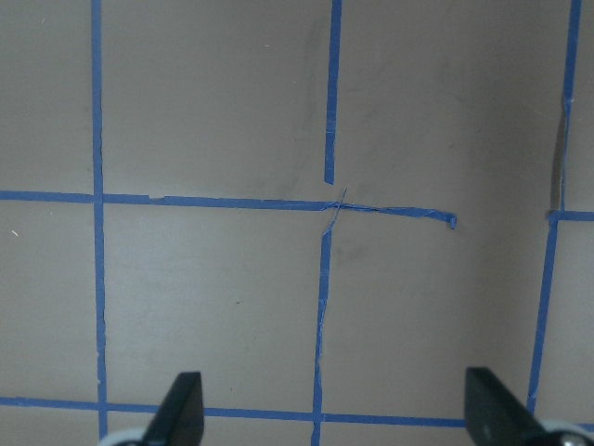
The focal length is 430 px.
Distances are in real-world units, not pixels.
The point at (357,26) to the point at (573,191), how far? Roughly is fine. 28 cm
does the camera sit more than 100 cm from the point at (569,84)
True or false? False
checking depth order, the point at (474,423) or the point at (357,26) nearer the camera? The point at (474,423)
